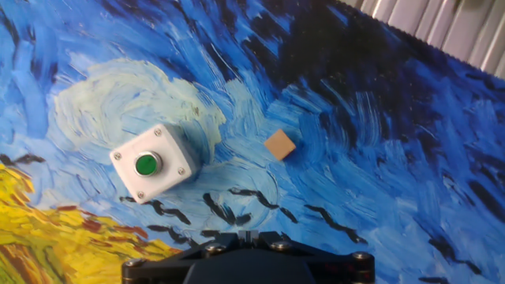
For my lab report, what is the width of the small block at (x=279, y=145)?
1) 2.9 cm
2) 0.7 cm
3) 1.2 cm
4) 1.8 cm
1
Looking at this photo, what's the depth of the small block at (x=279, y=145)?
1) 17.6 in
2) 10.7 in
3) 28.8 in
1
